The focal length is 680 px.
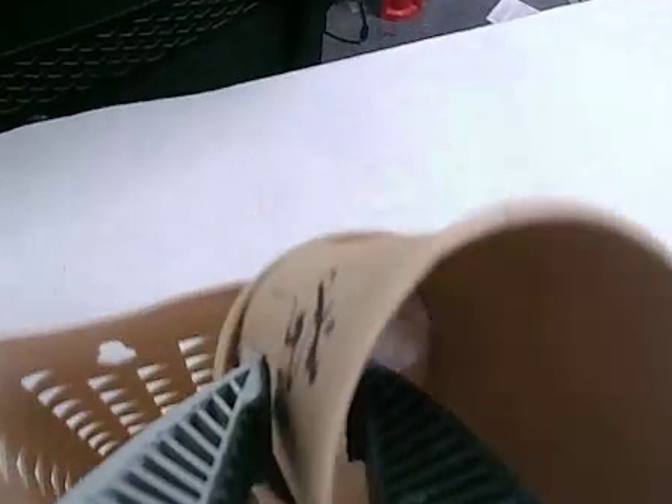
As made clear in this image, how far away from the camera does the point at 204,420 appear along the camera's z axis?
0.109 m

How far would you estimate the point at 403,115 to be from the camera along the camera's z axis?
0.419m

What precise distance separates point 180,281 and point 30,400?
15.5cm

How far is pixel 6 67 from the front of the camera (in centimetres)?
55.0

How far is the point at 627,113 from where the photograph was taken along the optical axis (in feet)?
1.402

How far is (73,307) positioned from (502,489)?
0.977ft

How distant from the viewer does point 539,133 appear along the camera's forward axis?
16.41 inches

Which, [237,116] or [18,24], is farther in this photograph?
[18,24]

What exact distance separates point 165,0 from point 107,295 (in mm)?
312

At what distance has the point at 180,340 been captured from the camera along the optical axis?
8.27 inches

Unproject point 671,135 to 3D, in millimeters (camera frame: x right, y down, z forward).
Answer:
(202, -71, 421)

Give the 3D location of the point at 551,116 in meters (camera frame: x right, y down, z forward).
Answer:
(0.132, -0.083, 0.424)

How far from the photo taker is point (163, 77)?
0.643 m

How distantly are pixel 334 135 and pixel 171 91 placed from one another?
1.031 ft

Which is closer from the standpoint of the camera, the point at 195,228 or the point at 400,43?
the point at 195,228

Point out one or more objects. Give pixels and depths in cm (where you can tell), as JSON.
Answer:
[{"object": "beige slotted plastic basket", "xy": [55, 408], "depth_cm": 21.8}, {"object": "smooth brown paper cup", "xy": [551, 382]}]

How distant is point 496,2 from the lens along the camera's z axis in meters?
1.572

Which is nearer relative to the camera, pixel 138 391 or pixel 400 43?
pixel 138 391
